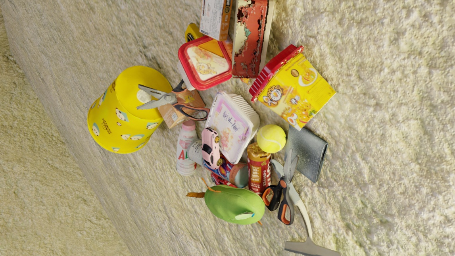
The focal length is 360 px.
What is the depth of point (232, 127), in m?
0.883
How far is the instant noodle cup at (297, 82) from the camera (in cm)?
68.4
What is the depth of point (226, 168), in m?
0.995
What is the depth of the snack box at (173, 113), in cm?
104.6
